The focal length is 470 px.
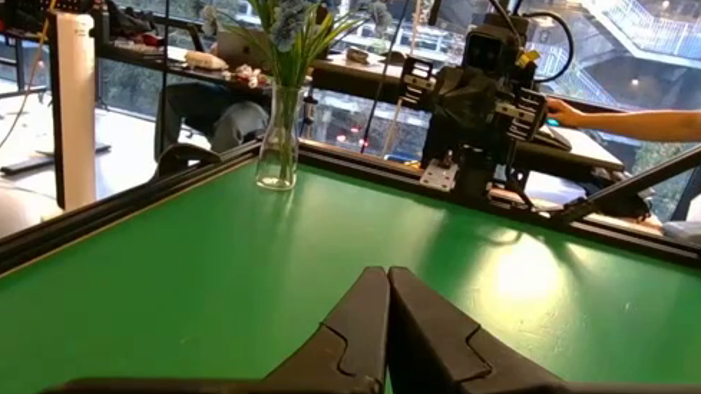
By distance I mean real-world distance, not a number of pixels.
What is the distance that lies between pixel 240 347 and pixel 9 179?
109.24 inches

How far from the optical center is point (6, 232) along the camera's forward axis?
1982 millimetres

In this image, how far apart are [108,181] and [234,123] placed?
90.2cm

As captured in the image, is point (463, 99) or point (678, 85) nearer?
point (463, 99)

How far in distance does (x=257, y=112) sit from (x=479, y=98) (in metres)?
2.129

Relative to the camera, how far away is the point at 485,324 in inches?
17.06

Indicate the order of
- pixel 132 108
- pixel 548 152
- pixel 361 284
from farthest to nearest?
pixel 132 108, pixel 548 152, pixel 361 284

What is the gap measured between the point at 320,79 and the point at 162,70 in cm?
128.6

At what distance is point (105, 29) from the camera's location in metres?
2.105

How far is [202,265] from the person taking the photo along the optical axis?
431 mm

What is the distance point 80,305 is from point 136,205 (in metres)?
0.185

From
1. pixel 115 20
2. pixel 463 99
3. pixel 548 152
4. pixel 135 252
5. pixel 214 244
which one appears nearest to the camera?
pixel 135 252

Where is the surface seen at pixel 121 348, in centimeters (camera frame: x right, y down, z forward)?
(-15.8, 10.4, 31.3)

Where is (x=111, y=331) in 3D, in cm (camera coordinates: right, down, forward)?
(-17.1, 9.6, 32.5)

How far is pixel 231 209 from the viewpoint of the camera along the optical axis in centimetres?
55.7

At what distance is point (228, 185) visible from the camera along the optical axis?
62.9cm

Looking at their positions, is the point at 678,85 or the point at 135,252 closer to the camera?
the point at 135,252

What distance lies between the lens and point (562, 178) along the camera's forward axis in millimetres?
1084

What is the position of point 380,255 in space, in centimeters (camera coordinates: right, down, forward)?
(3.4, 6.6, 52.3)

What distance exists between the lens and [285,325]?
0.373 m

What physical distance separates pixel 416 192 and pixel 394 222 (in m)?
0.147

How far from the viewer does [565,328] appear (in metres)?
0.453

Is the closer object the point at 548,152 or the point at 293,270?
the point at 293,270
